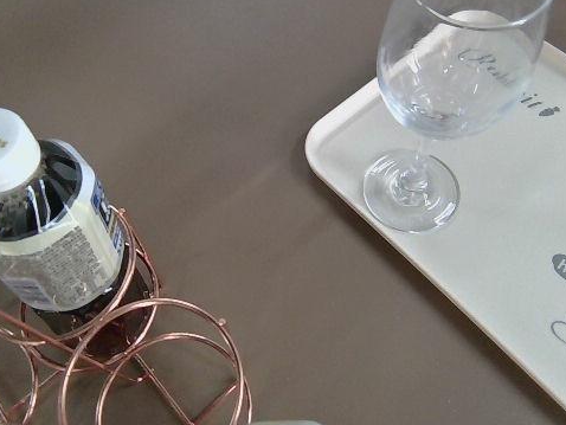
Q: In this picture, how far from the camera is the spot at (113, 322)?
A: 33.0 centimetres.
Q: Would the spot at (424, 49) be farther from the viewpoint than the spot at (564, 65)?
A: No.
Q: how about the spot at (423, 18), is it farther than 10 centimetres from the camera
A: Yes.
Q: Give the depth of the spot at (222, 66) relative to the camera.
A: 48.2 centimetres.
